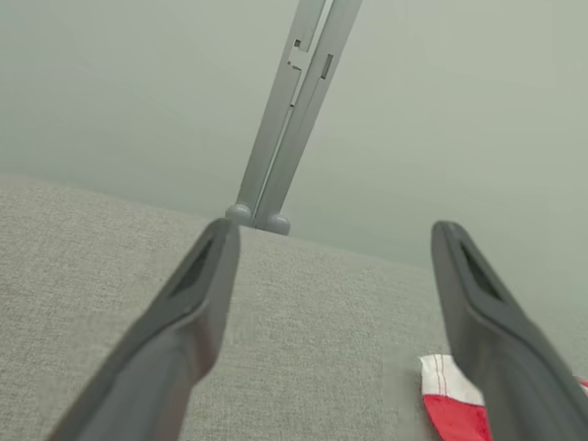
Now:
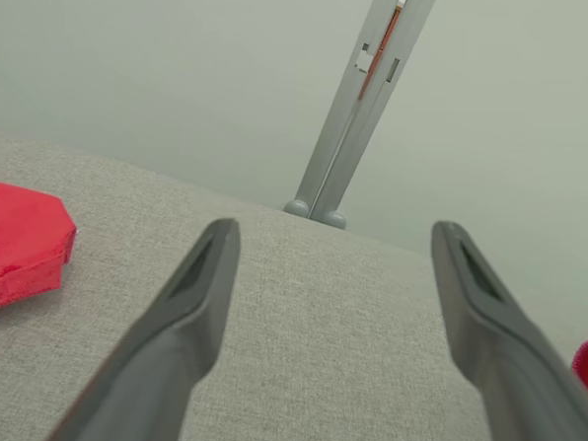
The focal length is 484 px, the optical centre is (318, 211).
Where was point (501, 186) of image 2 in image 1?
[444, 178]
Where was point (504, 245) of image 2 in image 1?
hidden
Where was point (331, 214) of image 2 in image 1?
[275, 217]
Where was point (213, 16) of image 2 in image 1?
[134, 16]
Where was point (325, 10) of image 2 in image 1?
[252, 6]
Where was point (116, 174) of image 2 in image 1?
[24, 191]
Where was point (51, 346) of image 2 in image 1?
out of view
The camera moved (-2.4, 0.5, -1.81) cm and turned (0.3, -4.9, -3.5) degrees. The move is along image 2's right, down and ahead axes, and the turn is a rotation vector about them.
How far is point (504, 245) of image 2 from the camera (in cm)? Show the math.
In image 1: hidden, so can't triangulate
Estimated depth ≈ 83.3 cm
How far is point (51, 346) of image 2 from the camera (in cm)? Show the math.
In image 1: out of view, so can't triangulate
Estimated depth ≈ 23.2 cm
